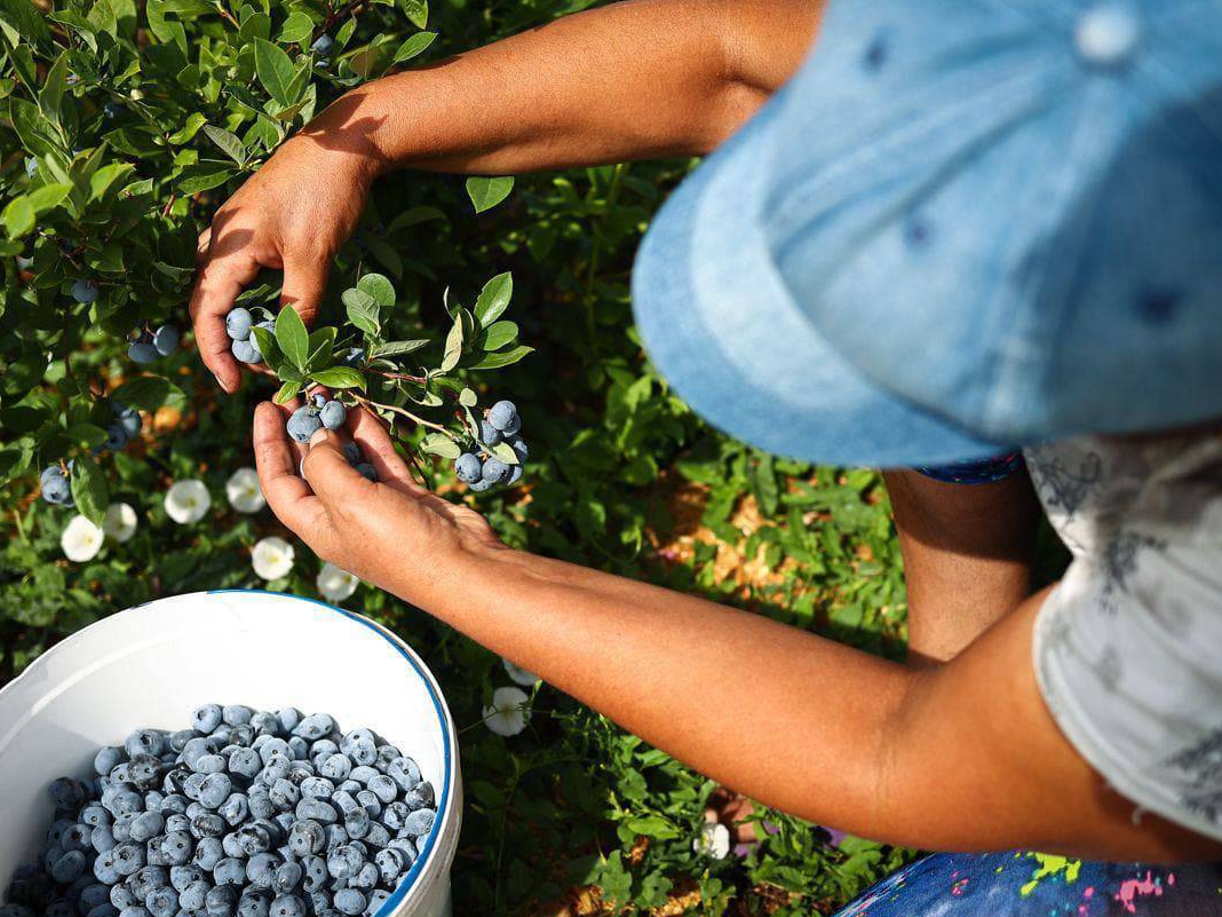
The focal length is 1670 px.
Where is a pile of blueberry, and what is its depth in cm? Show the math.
Position in the image: (228, 836)
Edges: (12, 880), (434, 792)
Size in pixels = sqrt((434 - 12)**2 + (880 - 792)**2) = 431 px
Physical size ~ 23.4 cm
Distance from the camera = focal length * physical size / size in pixels = 1670 * 23.4 / 431 = 90.7 cm
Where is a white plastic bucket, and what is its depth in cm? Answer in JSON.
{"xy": [166, 696], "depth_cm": 97.8}
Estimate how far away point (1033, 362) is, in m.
0.585
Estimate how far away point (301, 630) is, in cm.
93.7
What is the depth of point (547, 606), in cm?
77.0
